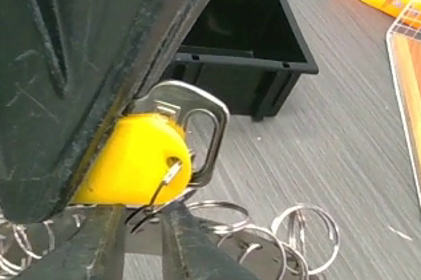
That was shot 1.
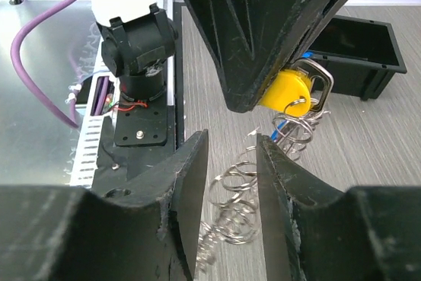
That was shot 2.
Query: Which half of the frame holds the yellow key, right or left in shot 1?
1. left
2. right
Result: 1
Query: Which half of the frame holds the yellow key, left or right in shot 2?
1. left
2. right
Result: 2
